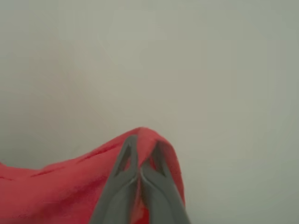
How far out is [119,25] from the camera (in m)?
0.31

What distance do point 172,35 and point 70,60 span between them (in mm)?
148

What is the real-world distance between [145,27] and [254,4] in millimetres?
129

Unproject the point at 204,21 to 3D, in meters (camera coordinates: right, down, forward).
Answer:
(0.067, -0.109, 0.288)

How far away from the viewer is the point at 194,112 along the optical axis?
0.32m

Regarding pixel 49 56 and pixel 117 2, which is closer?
pixel 117 2

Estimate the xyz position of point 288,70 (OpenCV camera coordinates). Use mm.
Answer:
(171, -51, 285)

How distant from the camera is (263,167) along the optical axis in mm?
323

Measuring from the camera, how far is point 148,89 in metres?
0.32

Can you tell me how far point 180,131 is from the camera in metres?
0.33

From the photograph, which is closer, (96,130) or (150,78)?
(150,78)

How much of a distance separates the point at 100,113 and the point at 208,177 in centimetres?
19.1

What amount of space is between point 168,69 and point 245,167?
7.10 inches

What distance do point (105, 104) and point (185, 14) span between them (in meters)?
0.16

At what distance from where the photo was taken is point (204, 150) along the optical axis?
33.3 cm

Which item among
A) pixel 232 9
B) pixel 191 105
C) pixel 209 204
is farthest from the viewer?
pixel 209 204

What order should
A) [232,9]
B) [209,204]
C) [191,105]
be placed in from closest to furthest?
[232,9], [191,105], [209,204]

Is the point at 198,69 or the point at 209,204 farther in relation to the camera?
the point at 209,204

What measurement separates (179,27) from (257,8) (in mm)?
92

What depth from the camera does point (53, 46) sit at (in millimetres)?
333

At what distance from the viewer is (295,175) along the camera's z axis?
1.042ft

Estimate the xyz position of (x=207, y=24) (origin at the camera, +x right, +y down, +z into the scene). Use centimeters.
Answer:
(7.0, -10.6, 28.9)

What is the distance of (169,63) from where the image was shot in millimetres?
310
